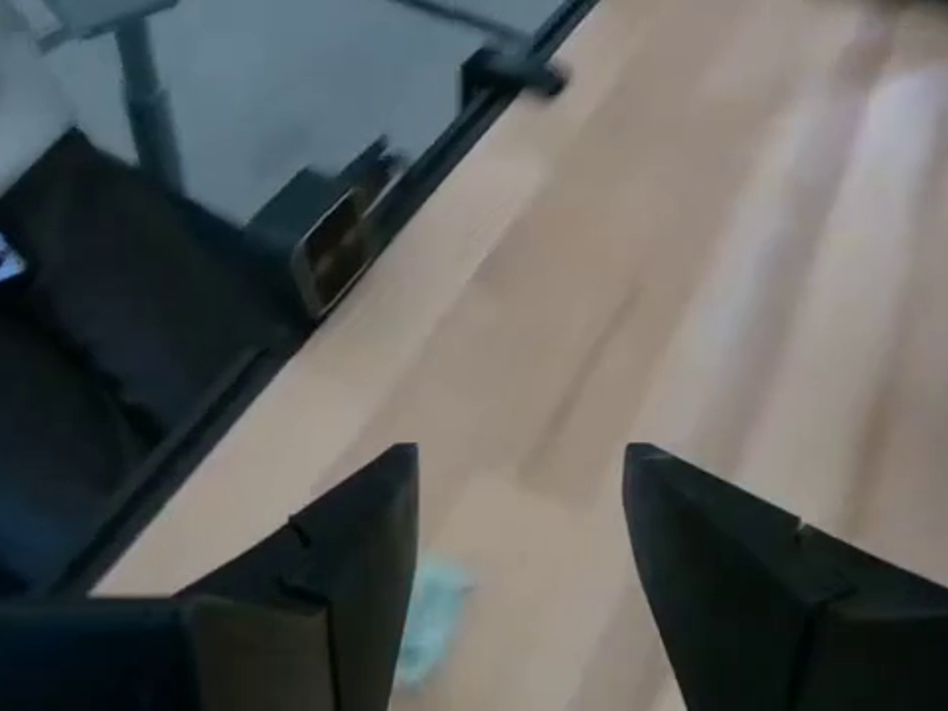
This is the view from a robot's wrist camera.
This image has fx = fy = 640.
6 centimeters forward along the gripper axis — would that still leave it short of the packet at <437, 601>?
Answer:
Yes
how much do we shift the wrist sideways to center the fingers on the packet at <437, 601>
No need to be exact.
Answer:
Left: 2 centimeters
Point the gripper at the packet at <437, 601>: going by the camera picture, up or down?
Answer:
Down
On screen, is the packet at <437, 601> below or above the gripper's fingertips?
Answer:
Below
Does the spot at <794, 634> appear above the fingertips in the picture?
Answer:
No
